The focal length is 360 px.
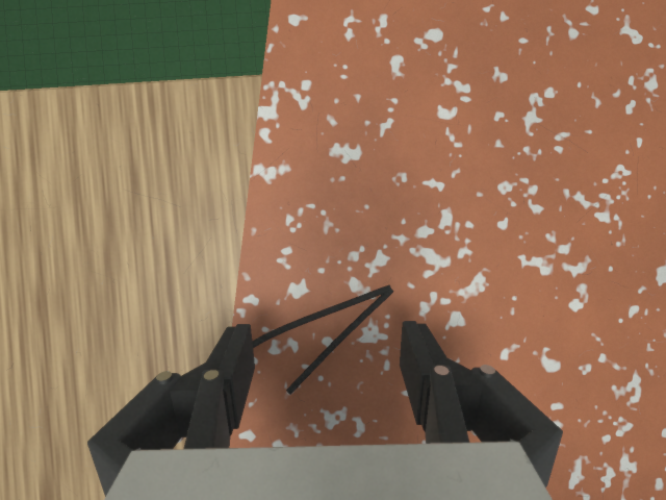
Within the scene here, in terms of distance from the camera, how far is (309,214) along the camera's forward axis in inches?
7.43

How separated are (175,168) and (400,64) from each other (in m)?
0.129

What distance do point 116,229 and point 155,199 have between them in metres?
0.025

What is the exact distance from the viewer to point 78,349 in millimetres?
183

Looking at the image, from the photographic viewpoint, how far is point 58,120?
183mm

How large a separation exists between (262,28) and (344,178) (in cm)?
108.6

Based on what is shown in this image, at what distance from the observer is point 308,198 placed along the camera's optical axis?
0.189 metres

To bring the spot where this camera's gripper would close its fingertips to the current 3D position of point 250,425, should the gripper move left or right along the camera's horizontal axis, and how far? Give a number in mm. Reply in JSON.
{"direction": "left", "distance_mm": 40}

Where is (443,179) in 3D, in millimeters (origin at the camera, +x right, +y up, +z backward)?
(58, 37, -192)

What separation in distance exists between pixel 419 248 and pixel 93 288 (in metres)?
0.168

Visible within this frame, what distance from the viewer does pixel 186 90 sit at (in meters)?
0.187

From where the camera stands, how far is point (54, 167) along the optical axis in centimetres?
18.3

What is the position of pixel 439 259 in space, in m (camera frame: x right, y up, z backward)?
(0.056, -0.005, -0.192)

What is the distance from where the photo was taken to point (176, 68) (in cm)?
105.1

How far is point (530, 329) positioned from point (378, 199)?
0.349 feet

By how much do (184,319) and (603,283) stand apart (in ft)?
0.727

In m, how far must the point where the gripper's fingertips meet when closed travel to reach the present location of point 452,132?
0.127

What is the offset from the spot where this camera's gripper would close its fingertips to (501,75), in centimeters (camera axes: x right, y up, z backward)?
(9.2, 13.3, -4.2)

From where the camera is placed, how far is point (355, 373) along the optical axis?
0.189m

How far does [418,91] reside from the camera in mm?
192

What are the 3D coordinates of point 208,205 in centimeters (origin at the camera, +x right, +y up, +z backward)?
(-6.4, 2.3, -18.7)
